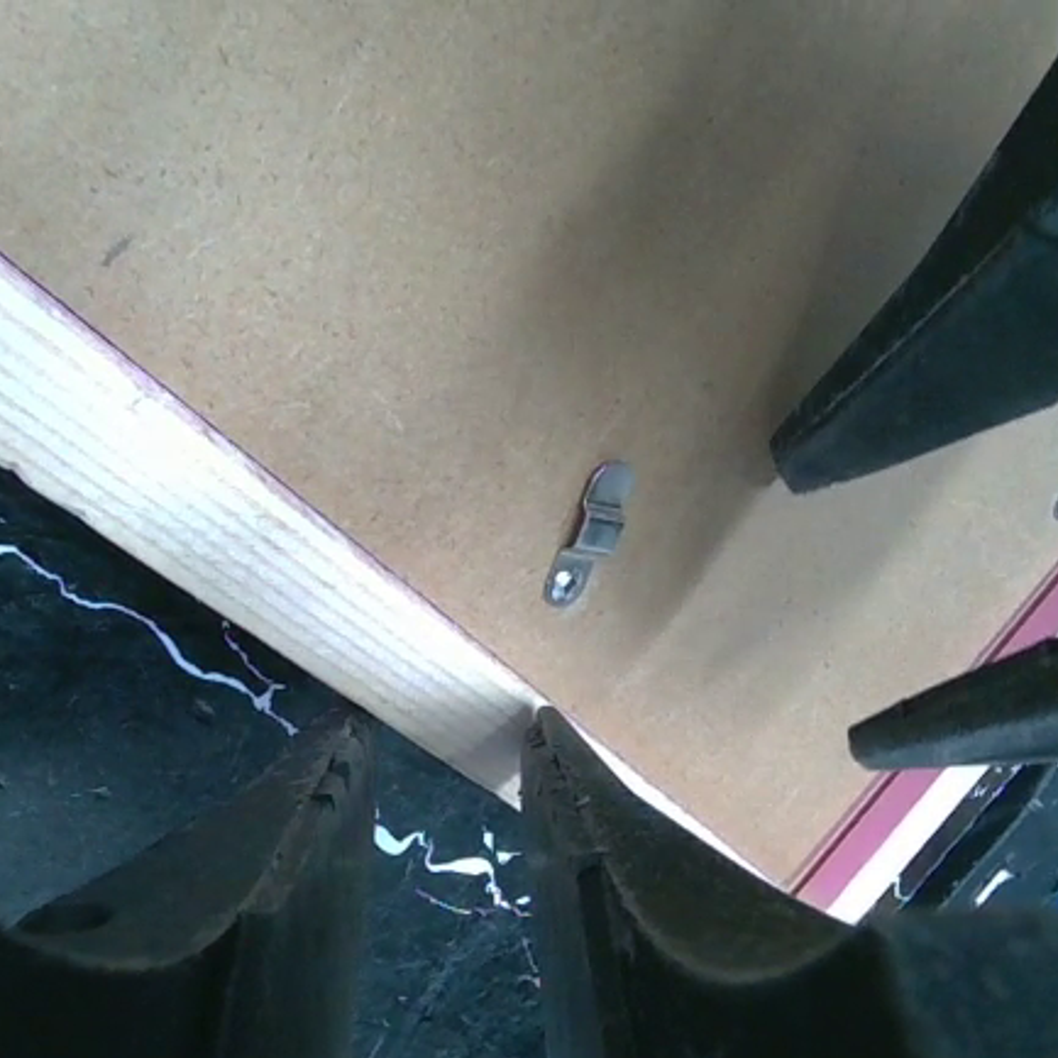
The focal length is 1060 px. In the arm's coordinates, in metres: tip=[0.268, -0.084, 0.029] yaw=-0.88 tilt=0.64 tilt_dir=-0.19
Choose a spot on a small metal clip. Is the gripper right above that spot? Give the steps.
Small metal clip: pixel (612, 482)
Going straight down, the gripper lands at: (442, 722)
Offset right in the image ≈ 0.029 m
Offset up in the image ≈ 0.029 m
Image right, in the arm's axes = (cos(yaw), sin(yaw)) = (cos(-0.88), sin(-0.88)) = (0.637, -0.771)
Image up, in the arm's axes = (-sin(yaw), cos(yaw)) = (0.771, 0.637)
Move = offset right · image right + offset up · image up = 0.029 · (0.637, -0.771) + 0.029 · (0.771, 0.637) = (0.041, -0.004) m
Goal = tip + move = (0.268, -0.084) + (0.041, -0.004) = (0.309, -0.088) m
Length of the move = √(0.041² + (-0.004)²) = 0.041 m
Lined up (within 0.02 m)? 0.041 ≥ 0.02, so no
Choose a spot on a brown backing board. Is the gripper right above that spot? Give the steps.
Brown backing board: pixel (489, 243)
Going straight down, the gripper lands at: (442, 722)
Offset right in the image ≈ 0.010 m
Offset up in the image ≈ 0.063 m
Image right, in the arm's axes = (cos(yaw), sin(yaw)) = (cos(-0.88), sin(-0.88)) = (0.637, -0.771)
Image up, in the arm's axes = (-sin(yaw), cos(yaw)) = (0.771, 0.637)
Move = offset right · image right + offset up · image up = 0.010 · (0.637, -0.771) + 0.063 · (0.771, 0.637) = (0.055, 0.032) m
Goal = tip + move = (0.268, -0.084) + (0.055, 0.032) = (0.323, -0.052) m
Length of the move = √(0.055² + 0.032²) = 0.064 m
Lined up (within 0.02 m)? 0.064 ≥ 0.02, so no
